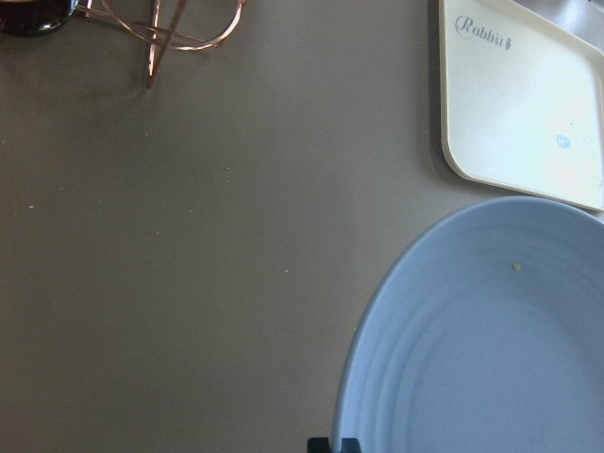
How much distance separates the camera from the spot at pixel <180, 101>? (Unit: meters) Tell me briefly.
Maybe 0.305 m.
between the spot at pixel <432, 368> and the spot at pixel <29, 153> which is further from camera
Answer in a sentence.
The spot at pixel <29, 153> is more distant.
How far back from the lens is the spot at pixel <175, 159>? (Unit: meters) Tell me briefly.
Somewhere near 0.297 m.
What distance separates the spot at pixel <172, 355> from the camera? (Unit: meters) Tell me briefly.
0.279 m, roughly.
What's the distance from my viewpoint to the spot at pixel <581, 324>? (Unit: meters) Tell me briefly.
About 0.215 m.
how far between the spot at pixel <432, 368> and the spot at pixel <172, 355>
(Unit: meters) Tell me briefly.
Just about 0.165 m.
How far back from the lens is the spot at pixel <346, 334>? (Unit: meters) Tell me briefly.
Roughly 0.341 m.
